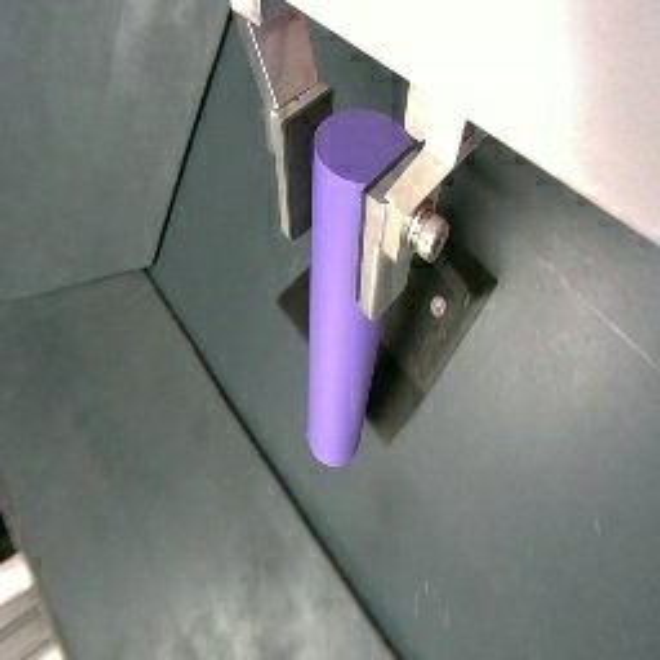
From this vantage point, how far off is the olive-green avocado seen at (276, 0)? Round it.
I'd need a view that shows the olive-green avocado, and this one doesn't.
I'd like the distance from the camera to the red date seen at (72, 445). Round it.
I'd need a view that shows the red date, and this one doesn't.
